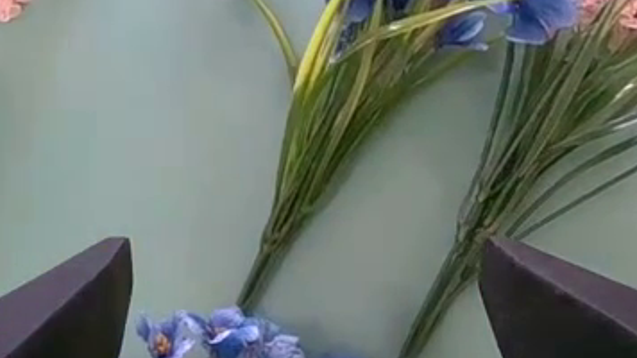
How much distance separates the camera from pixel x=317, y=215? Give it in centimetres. 26.8 centimetres
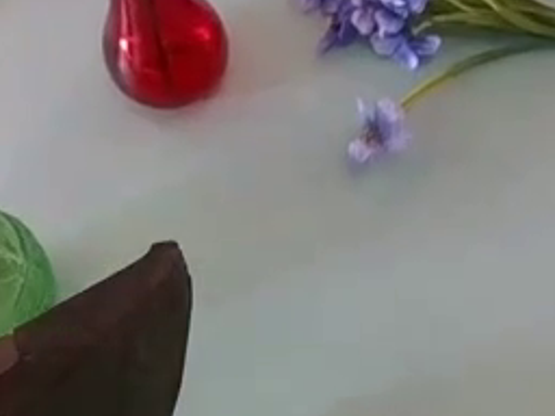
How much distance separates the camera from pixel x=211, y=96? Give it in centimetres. 40.1 centimetres
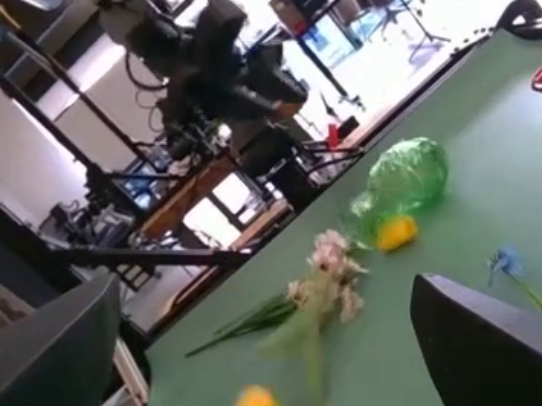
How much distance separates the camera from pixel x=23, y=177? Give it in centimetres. 377.6 centimetres
